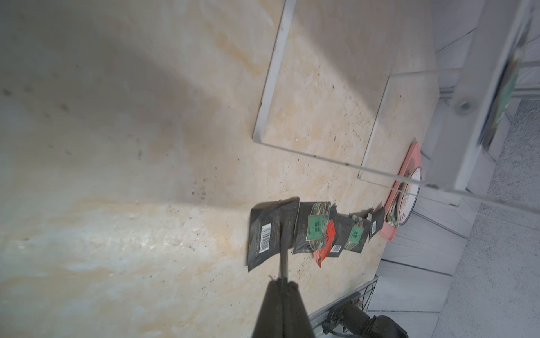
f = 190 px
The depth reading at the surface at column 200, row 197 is 18 cm.
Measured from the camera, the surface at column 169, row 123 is 15 cm away.
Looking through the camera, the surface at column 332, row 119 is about 29 cm away.
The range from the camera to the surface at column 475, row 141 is 9 cm.
